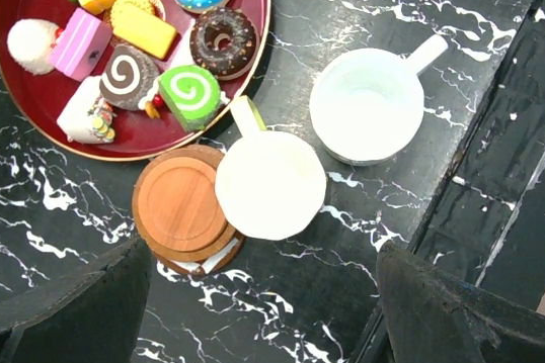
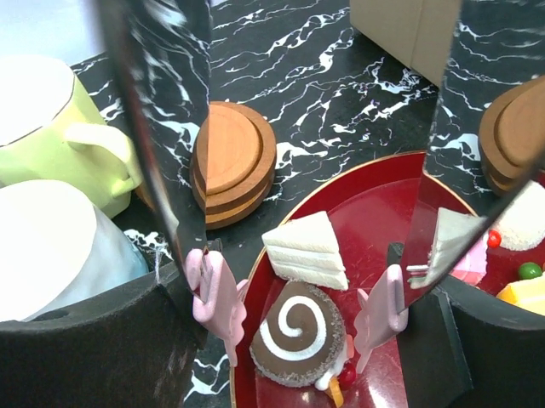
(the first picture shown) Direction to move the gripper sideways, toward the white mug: right.
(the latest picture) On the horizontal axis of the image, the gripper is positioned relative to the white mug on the right.
